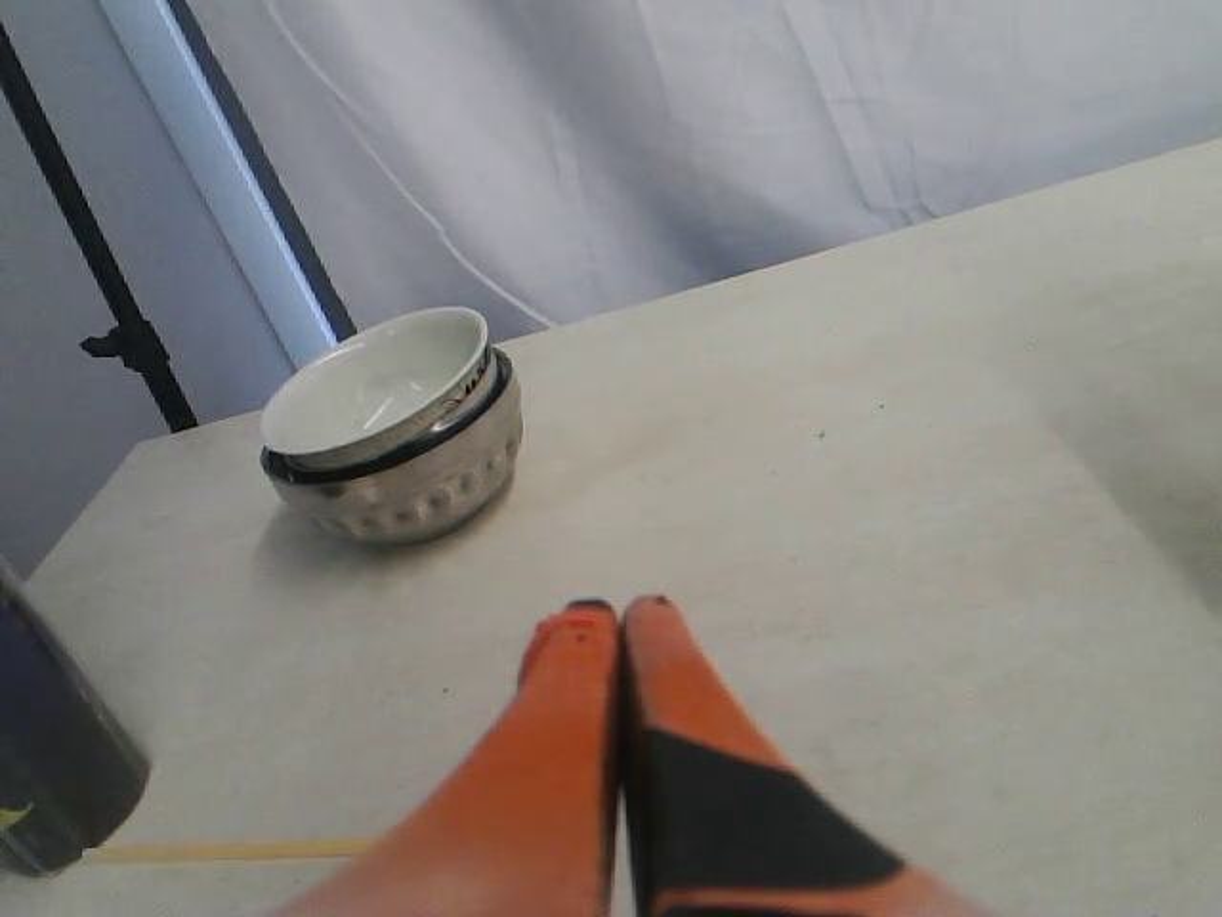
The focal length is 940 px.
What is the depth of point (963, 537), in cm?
39.6
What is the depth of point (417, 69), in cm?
68.2
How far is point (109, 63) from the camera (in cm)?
76.3
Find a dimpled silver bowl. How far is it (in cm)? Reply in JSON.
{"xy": [411, 501], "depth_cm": 46.2}
